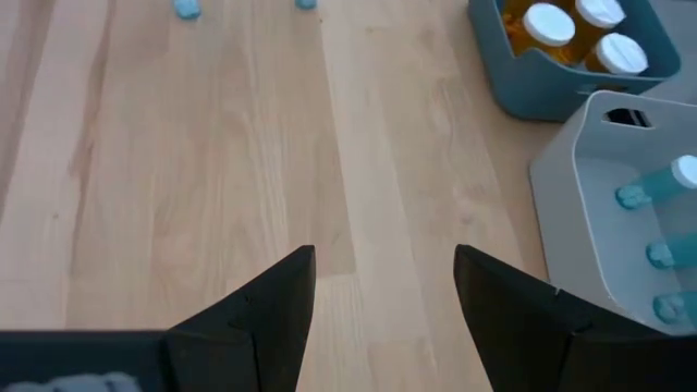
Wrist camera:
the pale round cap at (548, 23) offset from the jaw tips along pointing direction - 24.6 centimetres
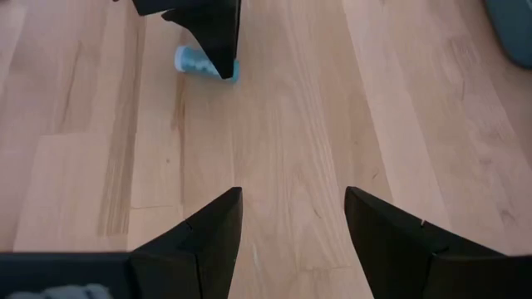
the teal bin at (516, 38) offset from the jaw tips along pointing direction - 20.8 centimetres
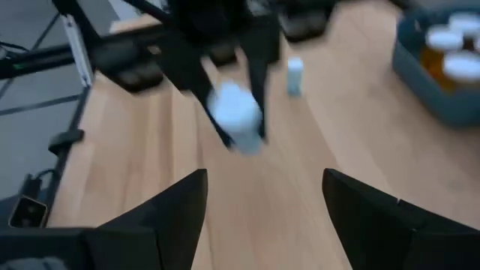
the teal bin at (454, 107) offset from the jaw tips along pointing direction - 21.9 centimetres
